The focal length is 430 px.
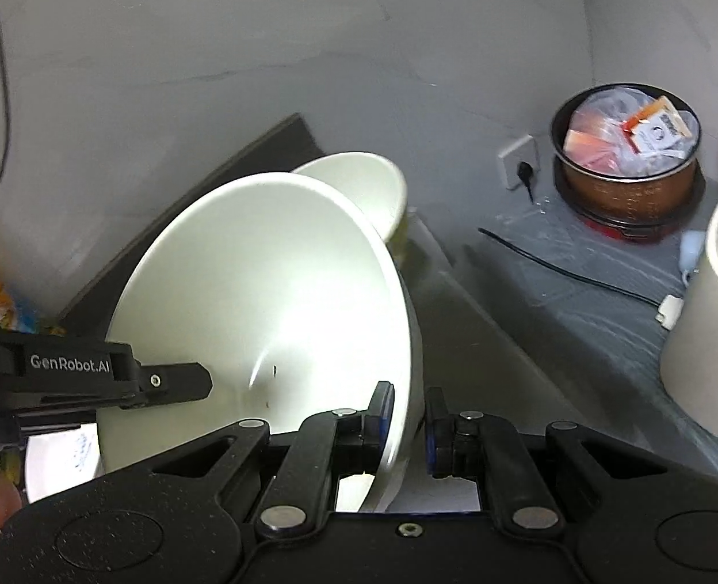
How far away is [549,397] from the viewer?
244 mm

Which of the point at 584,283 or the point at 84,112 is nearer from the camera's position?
the point at 84,112

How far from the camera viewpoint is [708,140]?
0.476 metres

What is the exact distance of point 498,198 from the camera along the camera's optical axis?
774 millimetres

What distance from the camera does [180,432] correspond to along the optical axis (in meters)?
0.168

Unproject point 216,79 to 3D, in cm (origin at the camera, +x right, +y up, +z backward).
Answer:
(-17.5, 24.8, -44.2)

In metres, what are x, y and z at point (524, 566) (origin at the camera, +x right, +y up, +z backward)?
(0.020, -0.036, -0.044)

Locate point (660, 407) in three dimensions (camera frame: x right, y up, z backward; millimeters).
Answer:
(353, -140, -399)

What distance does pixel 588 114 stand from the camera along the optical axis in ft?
1.730

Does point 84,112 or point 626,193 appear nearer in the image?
point 84,112

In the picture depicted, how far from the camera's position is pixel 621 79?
609 mm

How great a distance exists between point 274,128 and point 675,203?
547mm

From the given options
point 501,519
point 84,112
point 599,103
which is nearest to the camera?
point 501,519

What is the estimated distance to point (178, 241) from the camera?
169mm

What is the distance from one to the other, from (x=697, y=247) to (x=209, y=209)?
561 mm

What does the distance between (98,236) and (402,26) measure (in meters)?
0.486

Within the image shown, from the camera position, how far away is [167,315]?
0.178 meters

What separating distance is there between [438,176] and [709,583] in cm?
69.3

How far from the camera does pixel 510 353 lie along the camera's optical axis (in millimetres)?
272

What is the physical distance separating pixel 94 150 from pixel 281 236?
0.413m

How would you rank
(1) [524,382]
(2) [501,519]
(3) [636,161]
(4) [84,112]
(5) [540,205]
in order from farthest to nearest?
1. (5) [540,205]
2. (3) [636,161]
3. (4) [84,112]
4. (1) [524,382]
5. (2) [501,519]

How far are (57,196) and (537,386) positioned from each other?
55.3 cm

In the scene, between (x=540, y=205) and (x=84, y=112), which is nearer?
(x=84, y=112)
